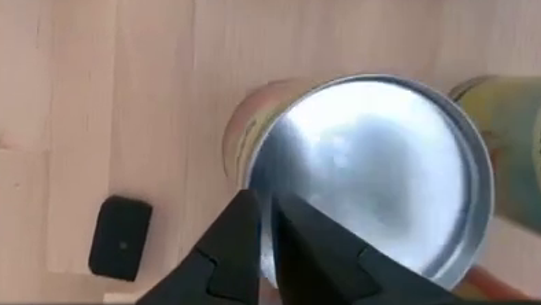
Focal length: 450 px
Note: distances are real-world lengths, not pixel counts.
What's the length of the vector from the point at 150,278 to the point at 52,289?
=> 8.0 centimeters
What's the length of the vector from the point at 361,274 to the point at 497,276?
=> 21.0 centimeters
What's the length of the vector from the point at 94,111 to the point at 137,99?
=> 3.6 centimeters
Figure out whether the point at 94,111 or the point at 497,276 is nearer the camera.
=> the point at 497,276
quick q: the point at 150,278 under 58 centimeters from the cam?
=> yep
